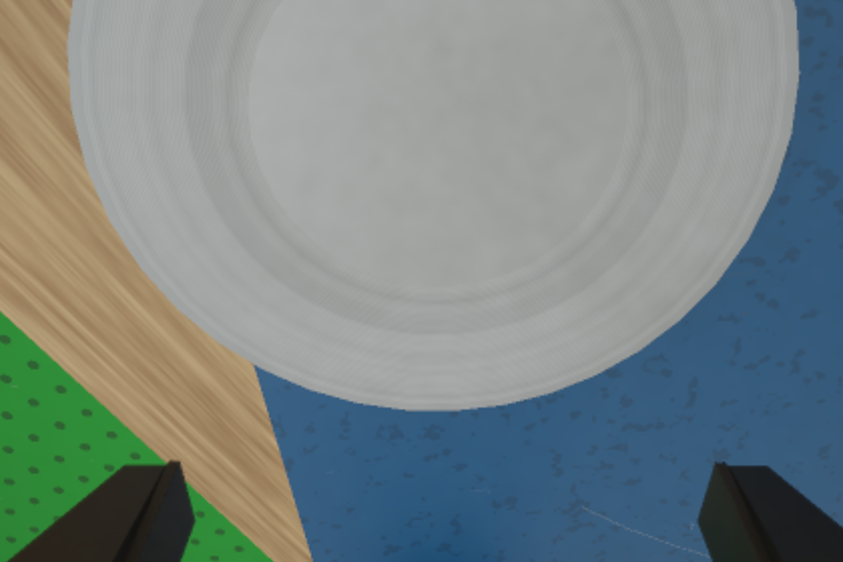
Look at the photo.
fingertips to the plate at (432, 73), full move in tool frame pls
0.004 meters left, 0.025 meters up, 0.128 meters forward
how much further does the gripper need to advance to be level with the point at (753, 177)
0.114 meters
To grab the point at (207, 464), do I steer left or right?
Left
To center the gripper on the point at (753, 177), go left or right?
Right
So how far away from us is the point at (207, 464) in this picture?
0.283 meters
